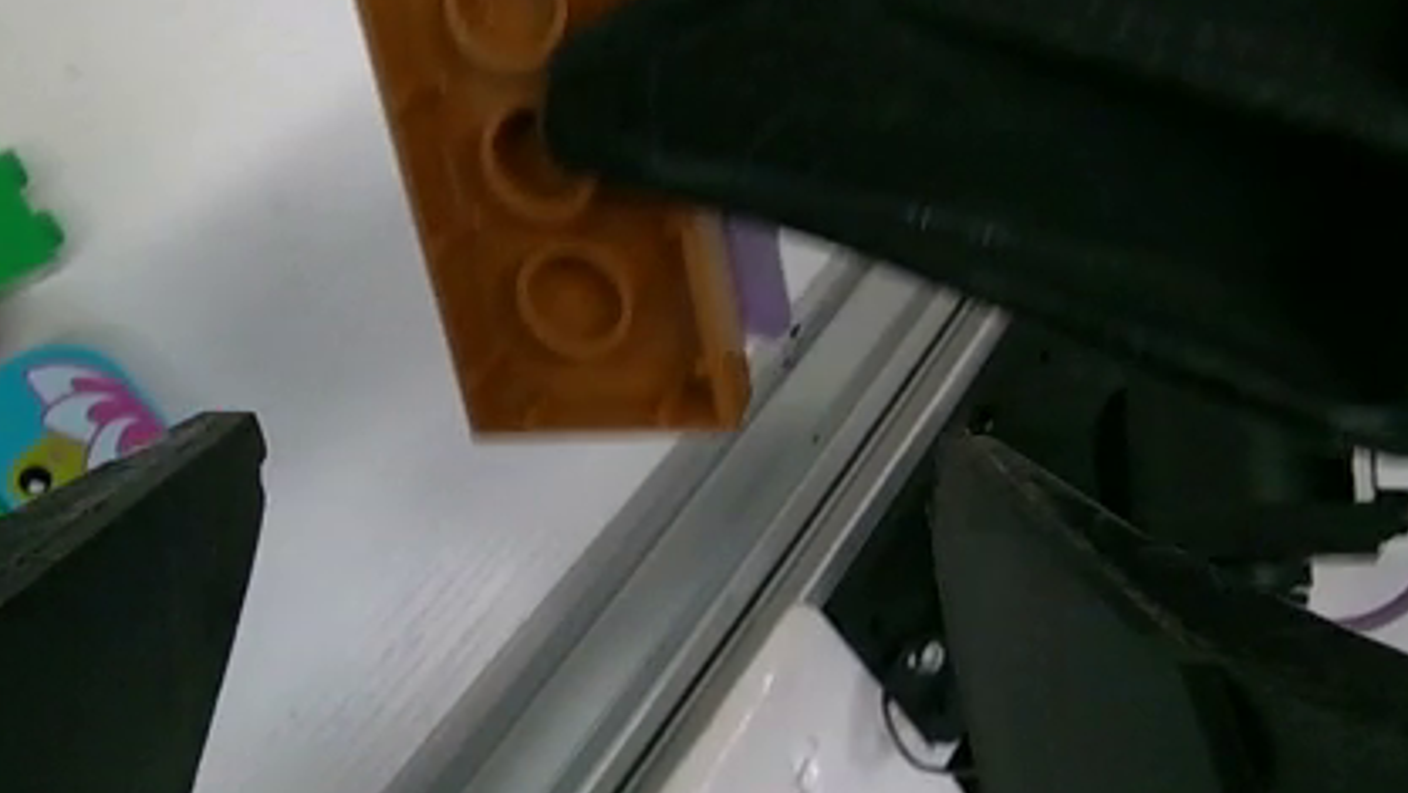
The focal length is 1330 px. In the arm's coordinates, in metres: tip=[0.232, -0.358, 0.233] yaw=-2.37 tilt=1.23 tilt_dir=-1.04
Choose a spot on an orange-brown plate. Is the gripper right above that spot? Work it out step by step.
Orange-brown plate: at (528, 150)
Going straight down, the gripper lands at: (587, 457)
Error right in the picture ≈ -0.017 m
Error up in the picture ≈ 0.029 m
Picture right, in the arm's axes = (cos(yaw), sin(yaw)) = (cos(-2.37), sin(-2.37)) = (-0.717, -0.697)
Picture up, in the arm's axes = (-sin(yaw), cos(yaw)) = (0.697, -0.717)
Move = error right × picture right + error up × picture up = -0.017 × (-0.717, -0.697) + 0.029 × (0.697, -0.717) = (0.032, -0.009) m
Goal = tip + move = (0.232, -0.358) + (0.032, -0.009) = (0.264, -0.367) m
Length of the move = √(0.032² + (-0.009)²) = 0.033 m
Lined up (within 0.02 m)? 0.033 ≥ 0.02, so no
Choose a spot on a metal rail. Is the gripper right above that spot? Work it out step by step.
Metal rail: at (575, 703)
Going straight down, the gripper lands at: (587, 457)
Error right in the picture ≈ 0.141 m
Error up in the picture ≈ -0.031 m
Picture right, in the arm's axes = (cos(yaw), sin(yaw)) = (cos(-2.37), sin(-2.37)) = (-0.717, -0.697)
Picture up, in the arm's axes = (-sin(yaw), cos(yaw)) = (0.697, -0.717)
Move = error right × picture right + error up × picture up = 0.141 × (-0.717, -0.697) + (-0.031) × (0.697, -0.717) = (-0.123, -0.076) m
Goal = tip + move = (0.232, -0.358) + (-0.123, -0.076) = (0.109, -0.434) m
Length of the move = √((-0.123)² + (-0.076)²) = 0.145 m
Lined up (within 0.02 m)? 0.145 ≥ 0.02, so no
